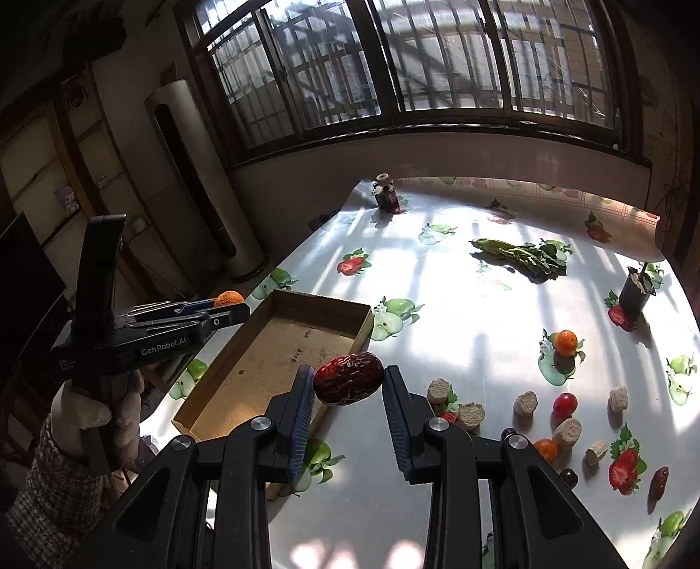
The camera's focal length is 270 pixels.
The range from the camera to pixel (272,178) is 167.9 cm.
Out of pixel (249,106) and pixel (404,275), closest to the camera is pixel (404,275).
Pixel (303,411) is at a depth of 9.1 cm.
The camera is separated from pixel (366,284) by 48.1 cm.
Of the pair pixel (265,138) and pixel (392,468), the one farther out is pixel (265,138).
